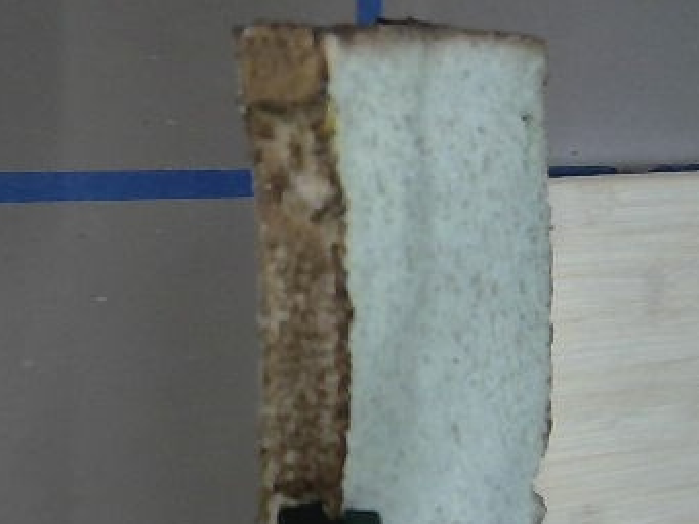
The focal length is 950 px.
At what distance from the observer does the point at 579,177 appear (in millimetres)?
364

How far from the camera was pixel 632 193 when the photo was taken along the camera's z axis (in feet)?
1.21

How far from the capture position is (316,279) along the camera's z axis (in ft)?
0.49

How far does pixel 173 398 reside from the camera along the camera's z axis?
33.2 cm

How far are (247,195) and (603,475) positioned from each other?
0.18 meters

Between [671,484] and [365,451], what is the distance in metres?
0.28

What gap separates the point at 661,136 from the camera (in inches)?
15.11

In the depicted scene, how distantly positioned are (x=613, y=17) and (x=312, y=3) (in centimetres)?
12.0

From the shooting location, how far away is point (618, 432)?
14.99 inches

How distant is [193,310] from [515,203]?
0.18 metres

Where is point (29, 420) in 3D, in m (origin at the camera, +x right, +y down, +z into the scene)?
(-0.107, 0.054, 0.315)

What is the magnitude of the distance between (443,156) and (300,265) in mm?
30

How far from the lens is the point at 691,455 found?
40.3cm

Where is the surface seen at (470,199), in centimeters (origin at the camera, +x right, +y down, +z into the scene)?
(2.0, -1.1, 16.3)

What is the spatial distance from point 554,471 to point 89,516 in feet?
0.57

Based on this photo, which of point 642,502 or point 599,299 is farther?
point 642,502

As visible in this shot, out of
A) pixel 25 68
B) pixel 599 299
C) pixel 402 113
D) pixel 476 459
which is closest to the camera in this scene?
pixel 402 113

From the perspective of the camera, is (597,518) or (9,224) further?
(597,518)

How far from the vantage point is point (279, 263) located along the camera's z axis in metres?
0.15

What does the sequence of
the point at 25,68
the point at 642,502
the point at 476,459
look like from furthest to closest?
the point at 642,502 → the point at 25,68 → the point at 476,459

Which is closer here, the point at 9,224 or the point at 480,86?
the point at 480,86

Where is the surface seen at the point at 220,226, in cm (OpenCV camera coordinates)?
(-4.4, -1.2, 32.5)

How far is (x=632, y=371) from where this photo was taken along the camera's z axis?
0.38 meters
